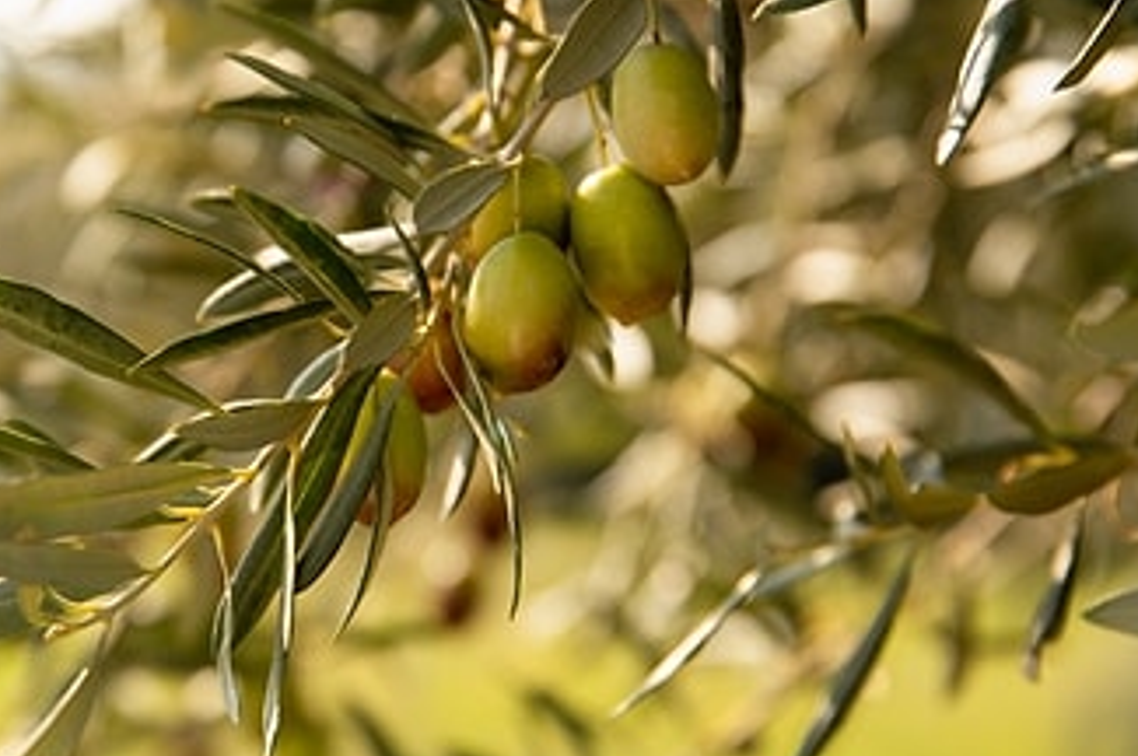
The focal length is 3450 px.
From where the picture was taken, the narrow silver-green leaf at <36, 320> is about 0.480 m away.
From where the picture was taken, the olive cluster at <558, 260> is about 0.468 m away.
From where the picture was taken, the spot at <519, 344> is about 0.461 m away.
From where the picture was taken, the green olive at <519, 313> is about 0.463 m away.
